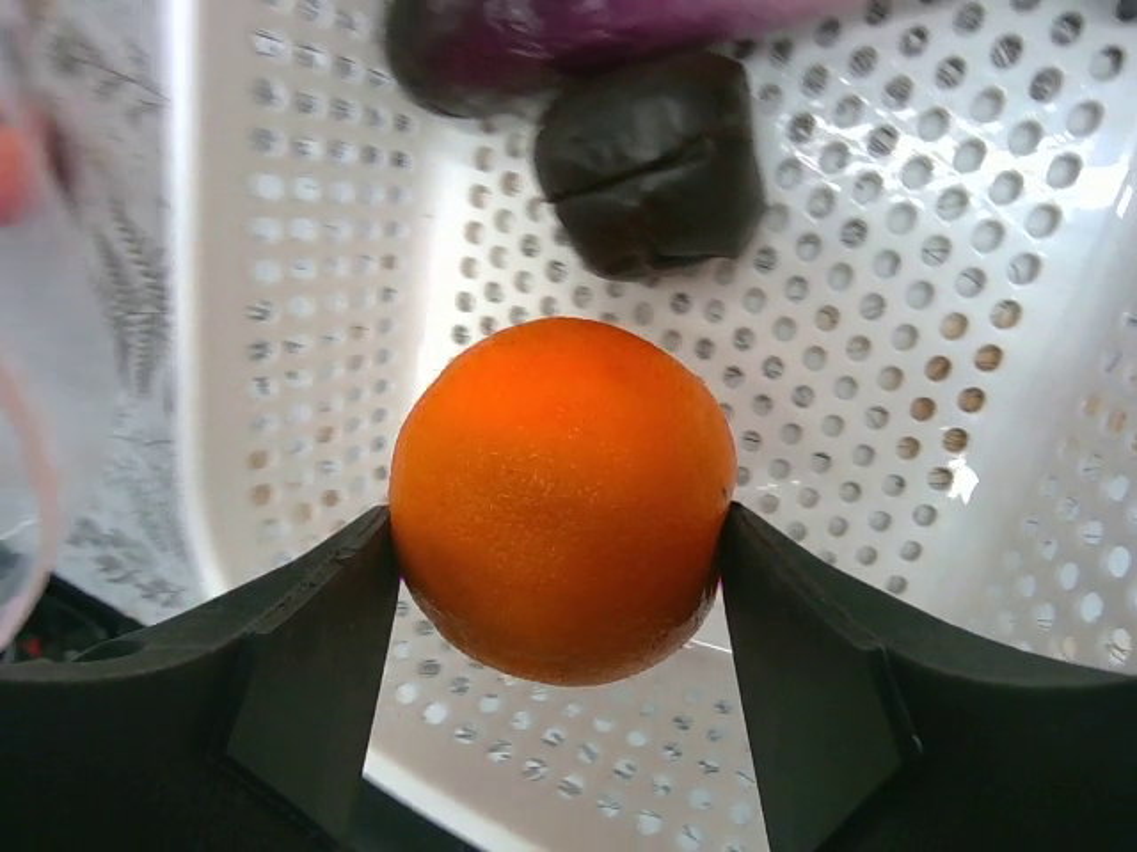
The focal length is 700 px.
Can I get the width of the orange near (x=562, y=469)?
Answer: about 6.2 cm
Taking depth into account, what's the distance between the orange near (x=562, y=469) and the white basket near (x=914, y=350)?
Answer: about 12.5 cm
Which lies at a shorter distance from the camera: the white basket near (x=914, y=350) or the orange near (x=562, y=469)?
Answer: the orange
